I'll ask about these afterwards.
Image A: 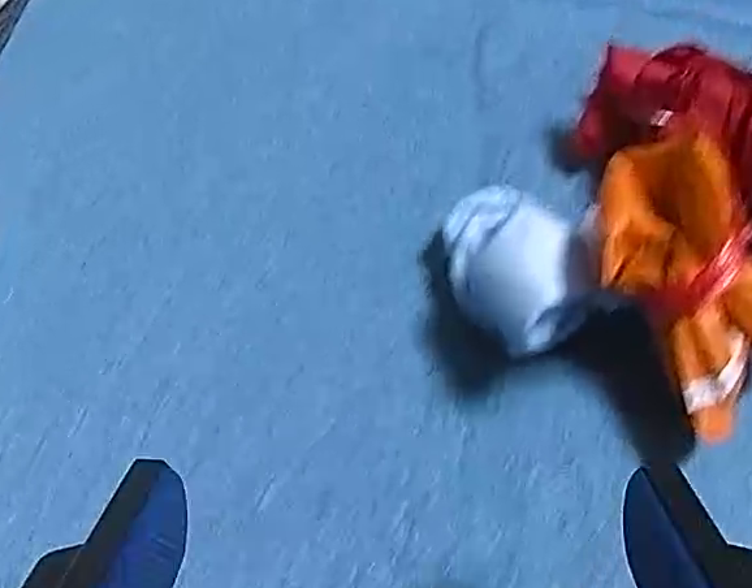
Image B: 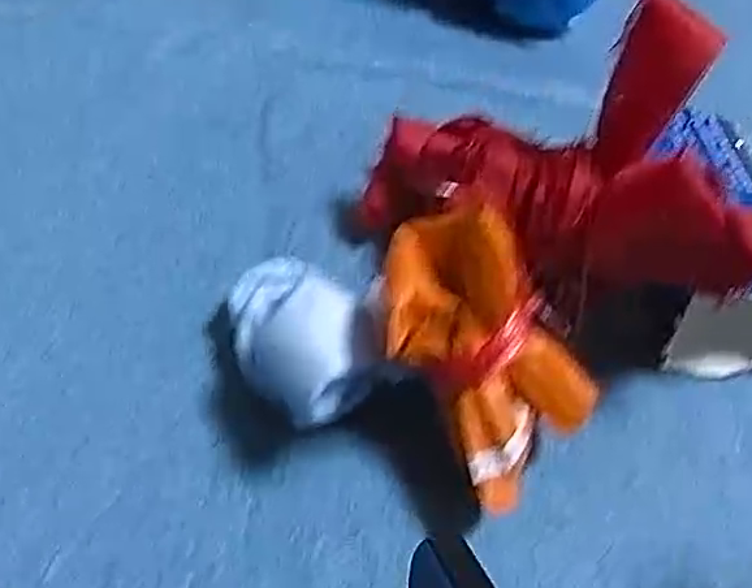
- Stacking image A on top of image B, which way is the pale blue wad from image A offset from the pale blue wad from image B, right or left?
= right
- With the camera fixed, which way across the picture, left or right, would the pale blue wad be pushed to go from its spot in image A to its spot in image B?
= left
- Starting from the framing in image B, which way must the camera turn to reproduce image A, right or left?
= left
